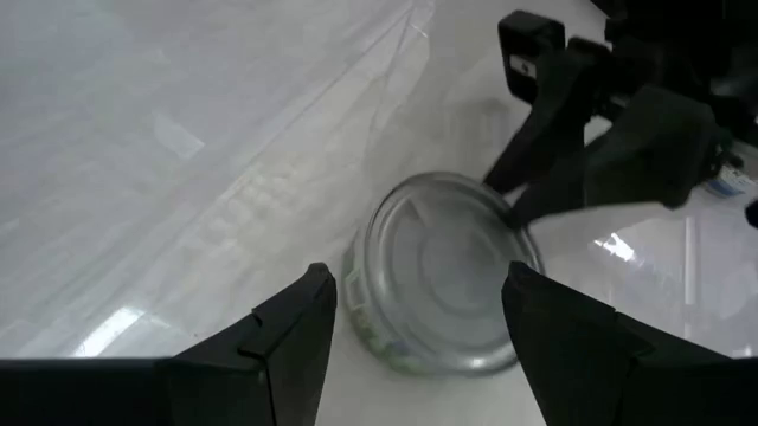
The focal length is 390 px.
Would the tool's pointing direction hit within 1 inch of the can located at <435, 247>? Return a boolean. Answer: True
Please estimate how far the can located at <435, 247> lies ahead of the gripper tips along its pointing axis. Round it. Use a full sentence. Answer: For the fingertips to be even with the can located at <435, 247>, the arm must advance 0.04 meters.
